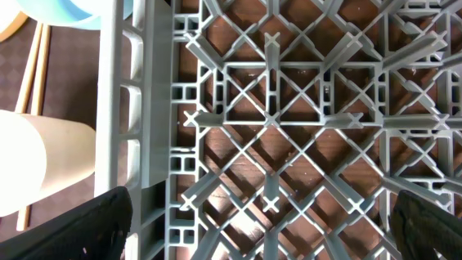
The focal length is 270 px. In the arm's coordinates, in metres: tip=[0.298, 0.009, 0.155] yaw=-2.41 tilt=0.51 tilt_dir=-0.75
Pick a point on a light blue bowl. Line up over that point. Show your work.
Light blue bowl: at (44, 2)
Where the gripper would land: (268, 163)
Offset right in the picture ≈ -0.211 m
Offset up in the picture ≈ 0.152 m
Picture right, in the arm's axes = (cos(yaw), sin(yaw)) = (cos(-2.41), sin(-2.41)) = (-0.744, -0.668)
Picture up, in the arm's axes = (-sin(yaw), cos(yaw)) = (0.668, -0.744)
Move = offset right × picture right + offset up × picture up = -0.211 × (-0.744, -0.668) + 0.152 × (0.668, -0.744) = (0.259, 0.028) m
Target = tip + move = (0.298, 0.009) + (0.259, 0.028) = (0.557, 0.037) m
Length of the move = √(0.259² + 0.028²) = 0.261 m
Already lined up (within 0.02 m)? 0.261 ≥ 0.02, so no
